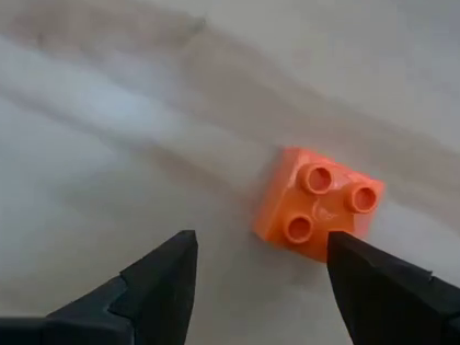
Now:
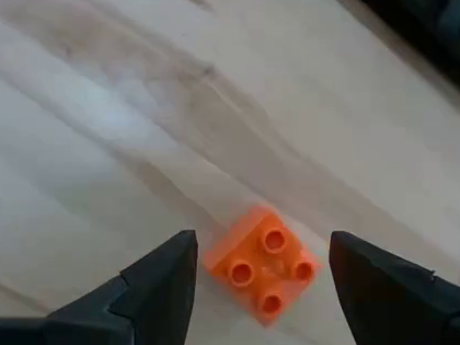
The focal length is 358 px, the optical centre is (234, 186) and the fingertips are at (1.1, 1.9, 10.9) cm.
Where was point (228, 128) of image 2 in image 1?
[234, 86]
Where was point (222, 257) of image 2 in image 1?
[272, 220]
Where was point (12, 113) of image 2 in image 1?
out of view
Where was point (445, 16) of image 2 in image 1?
out of view
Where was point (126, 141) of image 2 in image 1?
[125, 126]
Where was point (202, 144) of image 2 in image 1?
[207, 108]
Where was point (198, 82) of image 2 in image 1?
[190, 41]
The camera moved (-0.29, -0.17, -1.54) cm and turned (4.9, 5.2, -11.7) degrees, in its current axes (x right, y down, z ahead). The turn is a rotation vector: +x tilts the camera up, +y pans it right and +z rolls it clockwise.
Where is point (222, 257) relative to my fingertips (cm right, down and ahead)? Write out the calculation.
Match in image 1: (272, 220)
Lens distortion: small
With the camera's turn undone = (272, 220) rotated by (-4.9, -5.2, 11.7) degrees = (229, 255)
Shift in x = 229 - 222 = 7 px, too small to triangulate
Depth: about 12.8 cm
Right of the camera = (x - centre x) * depth / focal length = (222 - 234) * 12.8 / 358 = -0.4 cm
Down from the camera = (y - centre y) * depth / focal length = (257 - 186) * 12.8 / 358 = 2.5 cm
From the fingertips = (right, down, depth) - fingertips = (-0.4, 2.5, 12.8) - (1.1, 1.9, 10.9) = (-1.5, 0.6, 1.9) cm
Between the fingers? no
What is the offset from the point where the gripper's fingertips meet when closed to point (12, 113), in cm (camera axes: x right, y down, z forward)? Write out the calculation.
Match in image 1: out of view, so can't triangulate
Depth: about 12.4 cm
Right of the camera = (x - centre x) * depth / focal length = (12 - 234) * 12.4 / 358 = -7.7 cm
Down from the camera = (y - centre y) * depth / focal length = (113 - 186) * 12.4 / 358 = -2.5 cm
From the fingertips = (right, down, depth) - fingertips = (-7.7, -2.5, 12.4) - (1.1, 1.9, 10.9) = (-8.8, -4.4, 1.5) cm
Between the fingers? no
